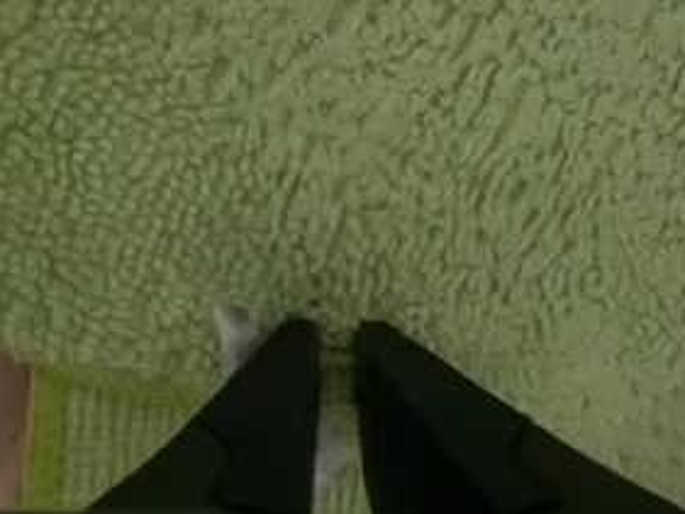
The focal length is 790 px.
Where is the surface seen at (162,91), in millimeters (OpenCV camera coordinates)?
(-22, -20, 95)

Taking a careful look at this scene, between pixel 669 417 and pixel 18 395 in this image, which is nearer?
pixel 18 395

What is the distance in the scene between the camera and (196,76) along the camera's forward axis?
0.096 meters

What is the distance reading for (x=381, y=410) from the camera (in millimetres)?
92

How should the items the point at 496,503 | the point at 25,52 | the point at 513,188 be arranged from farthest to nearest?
the point at 513,188, the point at 25,52, the point at 496,503

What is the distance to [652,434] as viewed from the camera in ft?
0.415

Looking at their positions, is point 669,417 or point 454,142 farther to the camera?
point 669,417

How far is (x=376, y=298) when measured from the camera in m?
0.109

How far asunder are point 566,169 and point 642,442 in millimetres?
46

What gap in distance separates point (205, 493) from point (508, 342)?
6.4 cm

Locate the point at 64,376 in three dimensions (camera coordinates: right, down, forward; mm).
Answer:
(-36, 15, 99)

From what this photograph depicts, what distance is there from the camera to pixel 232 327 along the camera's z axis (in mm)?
104

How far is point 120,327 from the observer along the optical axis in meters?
0.099

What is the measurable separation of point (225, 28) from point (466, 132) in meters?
0.034

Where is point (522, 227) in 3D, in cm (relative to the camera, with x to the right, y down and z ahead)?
(2.5, -0.4, 11.1)

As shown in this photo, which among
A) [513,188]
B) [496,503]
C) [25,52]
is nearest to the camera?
[496,503]

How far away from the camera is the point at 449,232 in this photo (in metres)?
0.108

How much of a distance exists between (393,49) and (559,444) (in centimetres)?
5.3

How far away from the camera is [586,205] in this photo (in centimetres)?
11.3

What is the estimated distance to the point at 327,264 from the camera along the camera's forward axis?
0.106 meters

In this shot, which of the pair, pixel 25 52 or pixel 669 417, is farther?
pixel 669 417

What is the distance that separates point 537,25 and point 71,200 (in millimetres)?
64

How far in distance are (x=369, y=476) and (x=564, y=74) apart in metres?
0.059
